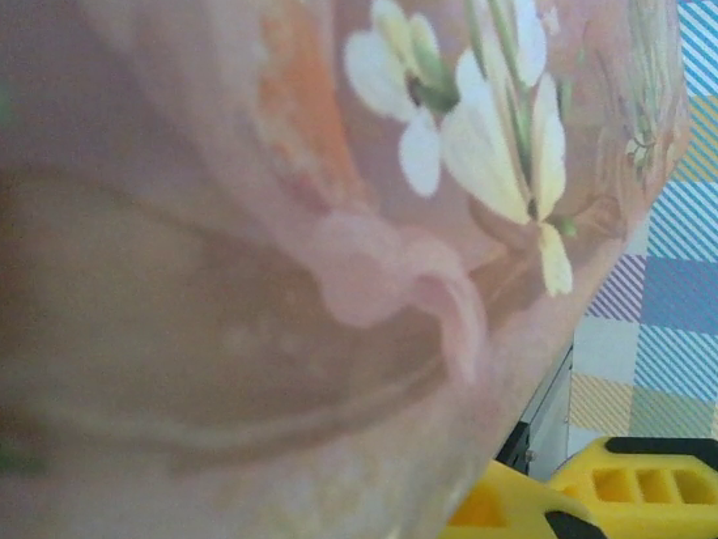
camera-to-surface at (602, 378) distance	26.5 inches
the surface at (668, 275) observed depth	23.1 inches
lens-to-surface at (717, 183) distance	20.9 inches
